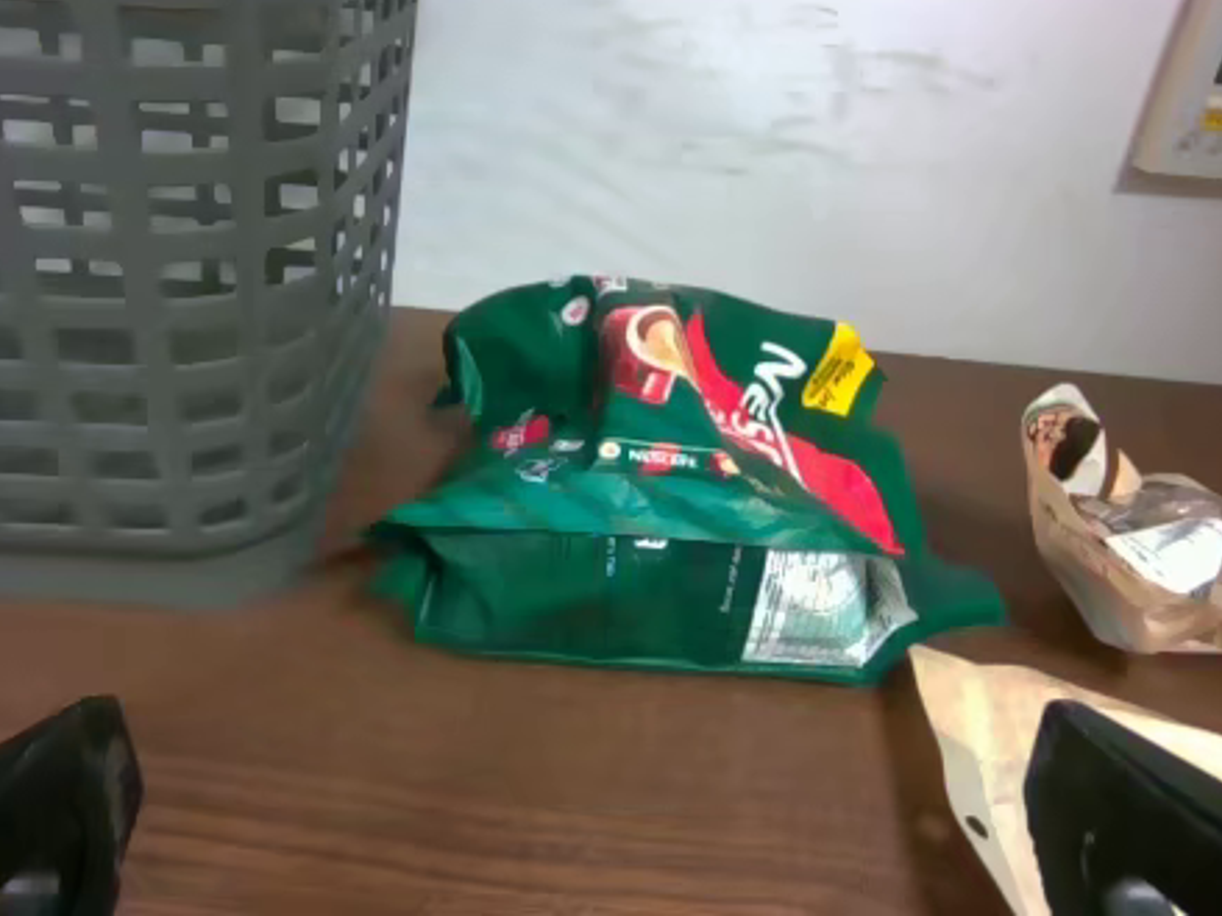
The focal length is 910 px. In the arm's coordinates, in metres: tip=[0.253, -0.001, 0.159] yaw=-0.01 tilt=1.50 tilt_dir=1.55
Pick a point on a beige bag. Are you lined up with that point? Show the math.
Beige bag: pixel (1153, 586)
Where the gripper would land if it went straight down: below the image
Gap right in the image ~ 0.218 m
Gap up in the image ~ 0.191 m
Image right, in the arm's axes = (cos(yaw), sin(yaw)) = (cos(-0.01), sin(-0.01)) = (1.000, -0.010)
Image up, in the arm's axes = (-sin(yaw), cos(yaw)) = (0.010, 1.000)
Move = gap right * image right + gap up * image up = 0.218 * (1.000, -0.010) + 0.191 * (0.010, 1.000) = (0.220, 0.189) m
New position = tip + move = (0.253, -0.001) + (0.220, 0.189) = (0.473, 0.188) m
Distance to move = sqrt(0.220**2 + 0.189**2) = 0.290 m
Lined up (within 0.02 m)? 0.290 >= 0.02, so no
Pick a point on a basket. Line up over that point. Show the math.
Basket: pixel (57, 109)
Where the gripper would land if it went straight down: below the image
Gap right in the image ~ -0.143 m
Gap up in the image ~ 0.179 m
Image right, in the arm's axes = (cos(yaw), sin(yaw)) = (cos(-0.01), sin(-0.01)) = (1.000, -0.010)
Image up, in the arm's axes = (-sin(yaw), cos(yaw)) = (0.010, 1.000)
Move = gap right * image right + gap up * image up = -0.143 * (1.000, -0.010) + 0.179 * (0.010, 1.000) = (-0.141, 0.180) m
New position = tip + move = (0.253, -0.001) + (-0.141, 0.180) = (0.112, 0.179) m
Distance to move = sqrt((-0.141)**2 + 0.180**2) = 0.229 m
Lined up before the move (within 0.02 m)? 0.229 >= 0.02, so no
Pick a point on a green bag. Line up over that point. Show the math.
Green bag: pixel (669, 522)
Where the gripper would land if it went straight down: below the image
Gap right in the image ~ 0.036 m
Gap up in the image ~ 0.183 m
Image right, in the arm's axes = (cos(yaw), sin(yaw)) = (cos(-0.01), sin(-0.01)) = (1.000, -0.010)
Image up, in the arm's axes = (-sin(yaw), cos(yaw)) = (0.010, 1.000)
Move = gap right * image right + gap up * image up = 0.036 * (1.000, -0.010) + 0.183 * (0.010, 1.000) = (0.038, 0.183) m
New position = tip + move = (0.253, -0.001) + (0.038, 0.183) = (0.291, 0.182) m
Distance to move = sqrt(0.038**2 + 0.183**2) = 0.187 m
Lined up before the move (within 0.02 m)? 0.187 >= 0.02, so no
